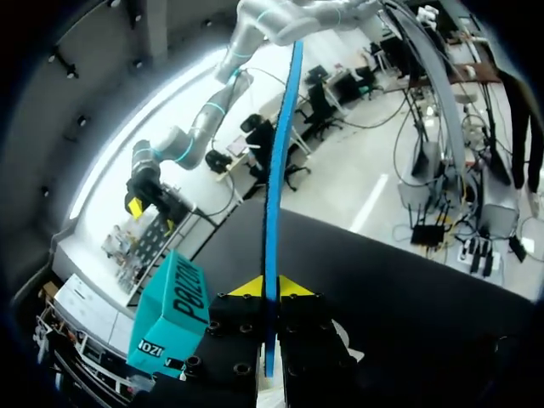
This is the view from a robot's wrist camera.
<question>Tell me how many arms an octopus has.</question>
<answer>An octopus has eight arms.</answer>
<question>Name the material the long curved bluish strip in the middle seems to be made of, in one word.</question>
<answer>Plastic</answer>
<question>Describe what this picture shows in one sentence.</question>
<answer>A tilted wide-angle view from a gripper shows a dark tabletop with a teal container on it, a white robot arm overhead, and a cluttered workspace with office chairs and cables in the background.</answer>
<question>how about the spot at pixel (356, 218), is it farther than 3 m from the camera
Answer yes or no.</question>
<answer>no</answer>
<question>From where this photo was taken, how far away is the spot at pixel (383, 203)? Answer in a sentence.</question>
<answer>Looking through the camera, the spot at pixel (383, 203) is about 1.19 m away.</answer>
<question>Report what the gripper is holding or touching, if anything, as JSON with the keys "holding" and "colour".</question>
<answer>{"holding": "long thin strip", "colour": "blue"}</answer>
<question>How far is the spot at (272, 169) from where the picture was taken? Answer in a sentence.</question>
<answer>In this image, the depth of the spot at (272, 169) is roughly 0.09 m.</answer>
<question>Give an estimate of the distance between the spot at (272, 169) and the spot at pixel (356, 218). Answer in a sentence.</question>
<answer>The Euclidean distance from the spot at (272, 169) to the spot at pixel (356, 218) measures 1.40 m.</answer>
